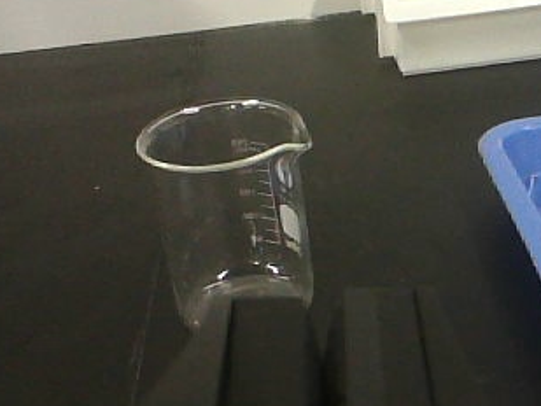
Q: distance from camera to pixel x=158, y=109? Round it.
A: 71 centimetres
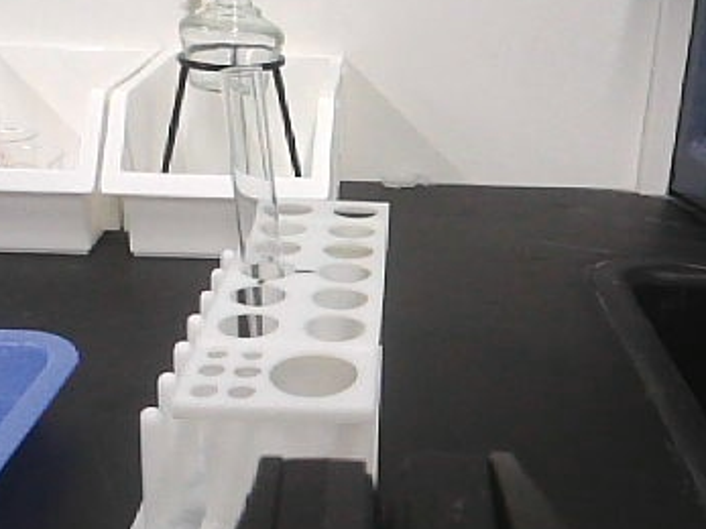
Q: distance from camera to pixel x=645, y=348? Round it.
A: 60 centimetres
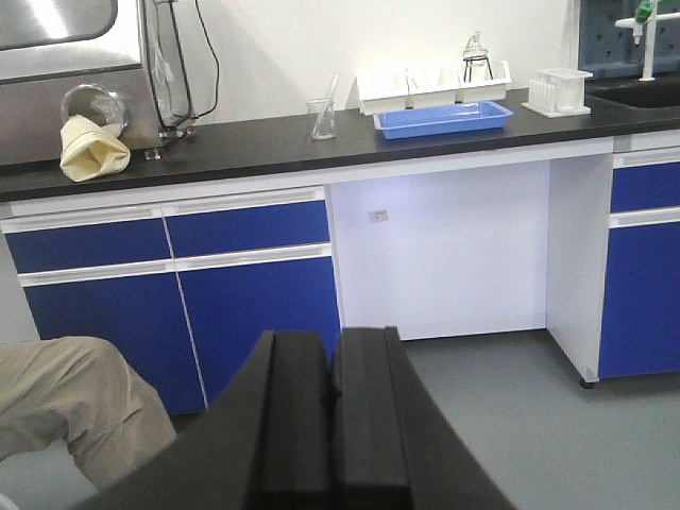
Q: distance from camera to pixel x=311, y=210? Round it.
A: 125 centimetres
